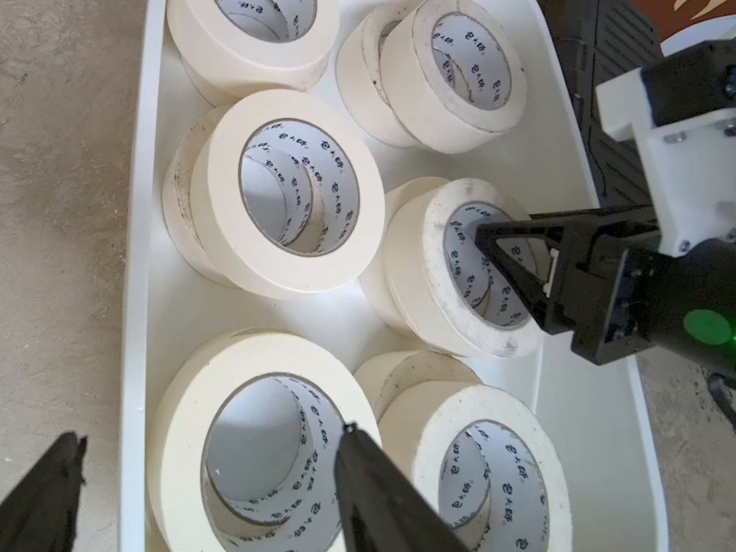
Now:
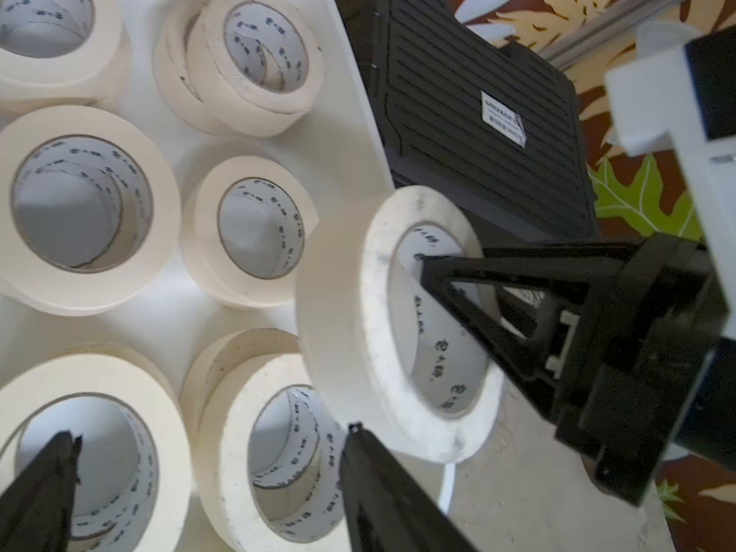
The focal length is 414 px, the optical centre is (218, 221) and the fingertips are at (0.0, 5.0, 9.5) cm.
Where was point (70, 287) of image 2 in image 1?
[282, 265]
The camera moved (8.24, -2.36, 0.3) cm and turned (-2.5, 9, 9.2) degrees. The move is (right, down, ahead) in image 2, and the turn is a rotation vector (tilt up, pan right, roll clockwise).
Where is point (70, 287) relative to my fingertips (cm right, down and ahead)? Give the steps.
Same point in image 1: (282, 265)
Lens distortion: small
Corrected for the turn = (282, 265) rotated by (2.5, -9, -9.2) degrees = (221, 241)
Disparity in x = 221 - 70 = 151 px
Pixels from centre = 221 - 218 = 3 px
Depth = (focal length * move right - pixels from centre * move ahead) / disparity = (414 * 8.24 - 3 * 0.3) / 151 = (3411.36 - 0.9) / 151 = 3410.46 / 151 = 22.6 cm
Right of the camera ~ -8.1 cm
Down from the camera ~ 3.4 cm
From the fingertips = (right, down, depth) - fingertips = (-8.1, 3.4, 22.6) - (0.0, 5.0, 9.5) = (-8.1, -1.6, 13.1) cm
Between the fingers? no
